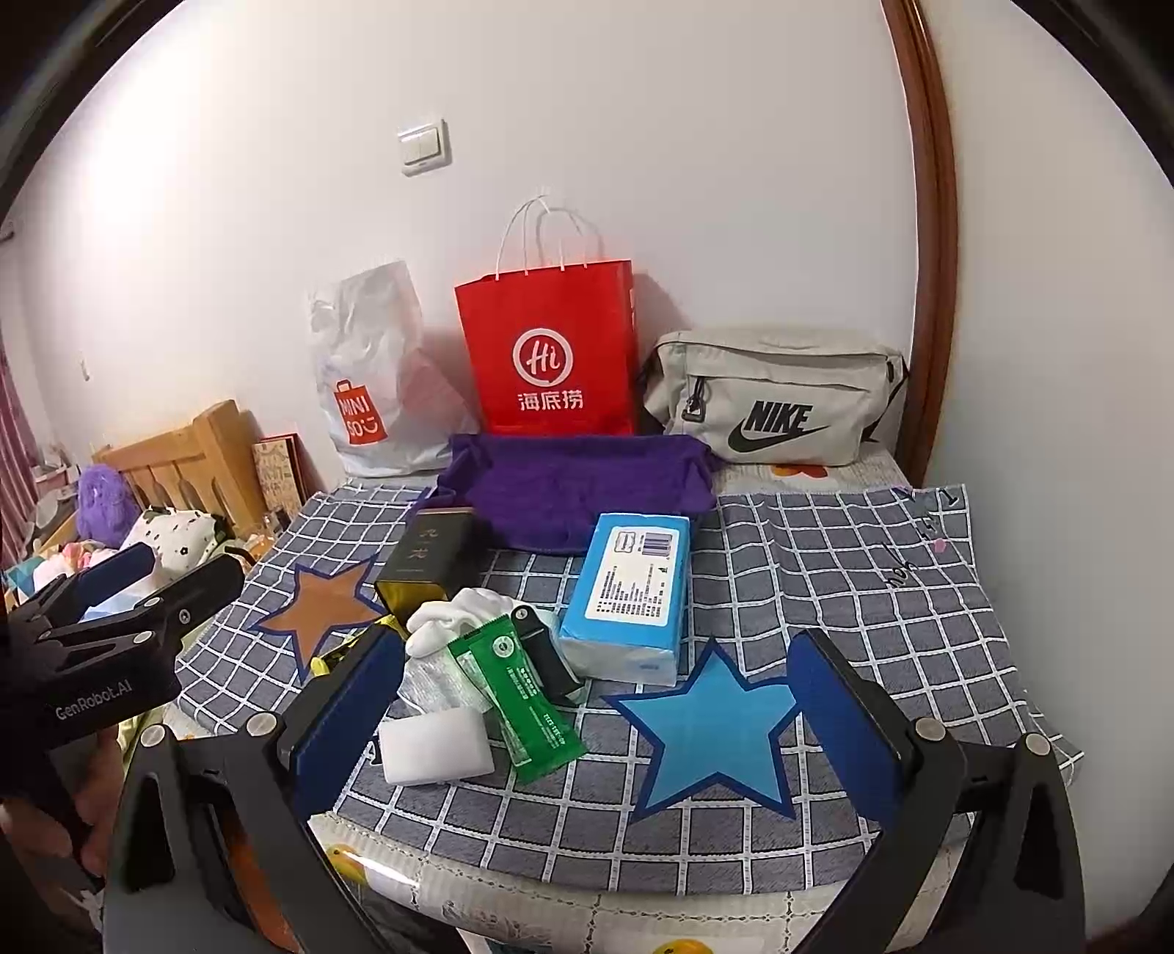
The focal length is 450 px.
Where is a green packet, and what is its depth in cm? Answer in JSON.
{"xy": [540, 740], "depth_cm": 29.9}
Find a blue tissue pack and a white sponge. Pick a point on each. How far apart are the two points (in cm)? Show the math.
Blue tissue pack: pixel (625, 614), depth ~ 34.2 cm
White sponge: pixel (434, 746), depth ~ 27.2 cm
Gap across the image ~ 16.3 cm
Depth gap = 34.2 - 27.2 = 7.0 cm
Distance = sqrt(gap across the image**2 + depth gap**2) = sqrt(16.3**2 + 7.0**2) = 17.7 cm
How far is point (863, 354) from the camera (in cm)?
52.8
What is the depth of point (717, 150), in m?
0.498
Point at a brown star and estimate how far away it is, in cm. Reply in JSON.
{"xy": [323, 604], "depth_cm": 44.8}
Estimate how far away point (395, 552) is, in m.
0.423
